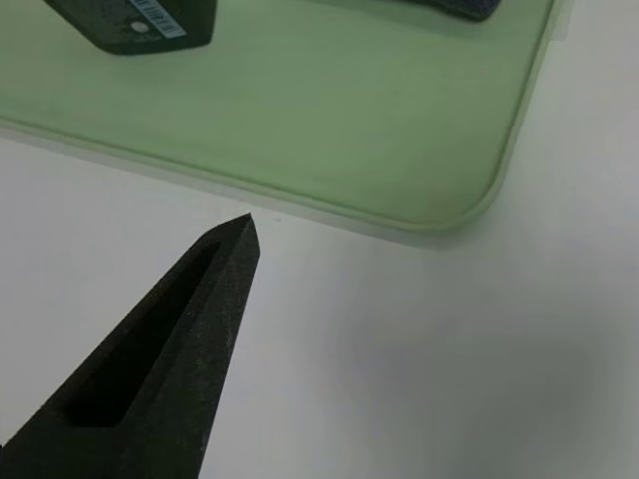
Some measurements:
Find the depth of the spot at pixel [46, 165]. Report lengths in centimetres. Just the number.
36.1

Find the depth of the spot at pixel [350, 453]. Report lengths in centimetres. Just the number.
25.2

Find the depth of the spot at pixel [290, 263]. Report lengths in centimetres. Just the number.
29.0

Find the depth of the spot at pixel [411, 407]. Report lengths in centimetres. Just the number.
24.9

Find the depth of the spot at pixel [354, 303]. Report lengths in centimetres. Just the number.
27.3

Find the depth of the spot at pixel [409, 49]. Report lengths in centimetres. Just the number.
30.2

